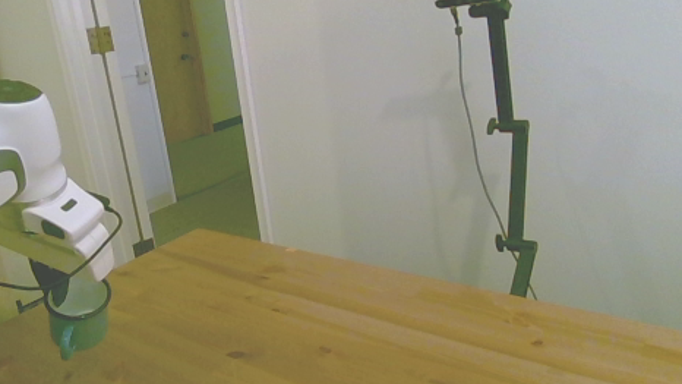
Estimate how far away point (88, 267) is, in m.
0.717
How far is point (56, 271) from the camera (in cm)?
77.5
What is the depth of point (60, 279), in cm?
79.5
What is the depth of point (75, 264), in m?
0.732
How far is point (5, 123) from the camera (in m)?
0.613
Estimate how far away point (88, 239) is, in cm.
70.8
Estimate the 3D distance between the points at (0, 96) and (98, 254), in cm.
22.5
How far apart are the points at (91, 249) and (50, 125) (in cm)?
16.1
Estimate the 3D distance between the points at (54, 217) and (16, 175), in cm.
8.2
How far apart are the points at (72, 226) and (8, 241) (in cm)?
14.8
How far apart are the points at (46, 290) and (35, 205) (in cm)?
18.4
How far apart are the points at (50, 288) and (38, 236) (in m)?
0.101
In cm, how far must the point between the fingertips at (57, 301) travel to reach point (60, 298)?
1.7
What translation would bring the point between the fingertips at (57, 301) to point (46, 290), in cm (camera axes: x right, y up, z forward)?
-0.7, 2.0, -2.3
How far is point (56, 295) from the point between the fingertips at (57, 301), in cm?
3.3
